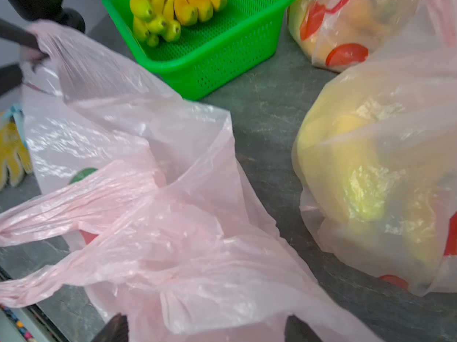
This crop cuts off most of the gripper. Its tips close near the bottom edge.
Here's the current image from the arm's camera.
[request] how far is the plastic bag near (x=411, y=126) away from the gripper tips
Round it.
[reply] 20 centimetres
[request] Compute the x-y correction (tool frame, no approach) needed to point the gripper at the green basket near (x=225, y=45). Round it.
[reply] Right: 3 centimetres and up: 10 centimetres
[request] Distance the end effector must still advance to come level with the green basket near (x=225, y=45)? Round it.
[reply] 34 centimetres
